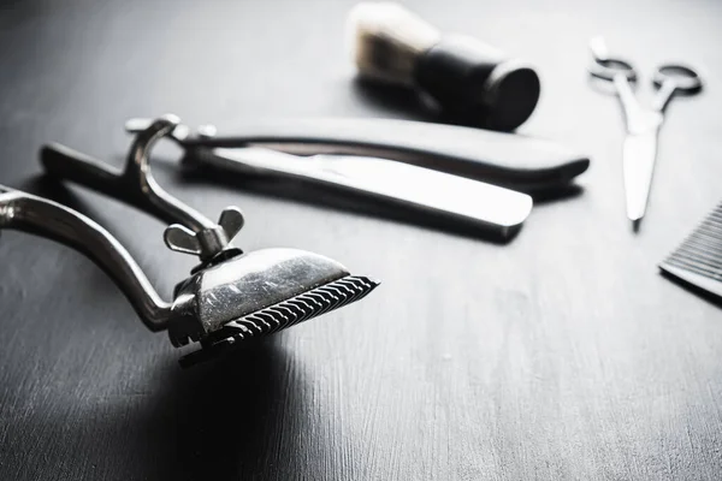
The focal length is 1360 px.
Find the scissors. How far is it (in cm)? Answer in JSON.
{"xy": [640, 117], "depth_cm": 63.0}
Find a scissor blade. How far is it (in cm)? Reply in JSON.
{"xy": [639, 171], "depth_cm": 59.1}
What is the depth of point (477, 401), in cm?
48.0
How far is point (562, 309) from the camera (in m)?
0.518
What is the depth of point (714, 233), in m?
0.555
